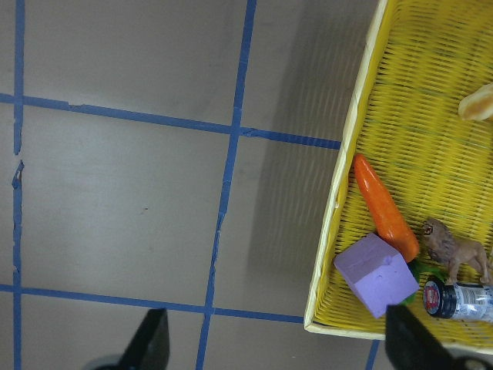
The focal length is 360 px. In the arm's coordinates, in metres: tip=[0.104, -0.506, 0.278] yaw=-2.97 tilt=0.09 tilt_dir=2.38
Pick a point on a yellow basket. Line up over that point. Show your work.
Yellow basket: pixel (428, 55)
Where the gripper would land: (247, 193)
Gap right in the image ≈ 0.205 m
Gap up in the image ≈ 0.154 m
Image right, in the arm's axes = (cos(yaw), sin(yaw)) = (cos(-2.97), sin(-2.97)) = (-0.985, -0.171)
Image up, in the arm's axes = (-sin(yaw), cos(yaw)) = (0.171, -0.985)
Move = gap right × image right + gap up × image up = 0.205 × (-0.985, -0.171) + 0.154 × (0.171, -0.985) = (-0.176, -0.187) m
Target = tip + move = (0.104, -0.506) + (-0.176, -0.187) = (-0.072, -0.693) m
Distance to move = √((-0.176)² + (-0.187)²) = 0.257 m
Lined up before the move (within 0.02 m)? 0.257 ≥ 0.02, so no
